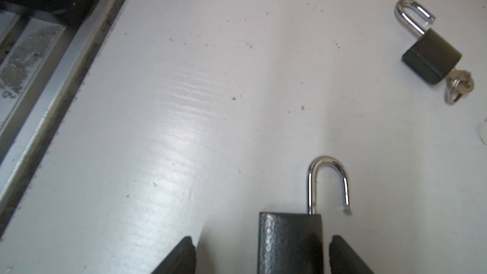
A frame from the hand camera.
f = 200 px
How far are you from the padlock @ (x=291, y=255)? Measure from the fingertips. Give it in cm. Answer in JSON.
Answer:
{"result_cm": 1.4}
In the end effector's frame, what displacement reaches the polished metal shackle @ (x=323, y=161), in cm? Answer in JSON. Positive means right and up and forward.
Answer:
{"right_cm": 3.6, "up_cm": 2.0, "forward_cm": 3.7}
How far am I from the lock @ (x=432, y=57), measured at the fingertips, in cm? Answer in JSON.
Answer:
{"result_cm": 15.5}
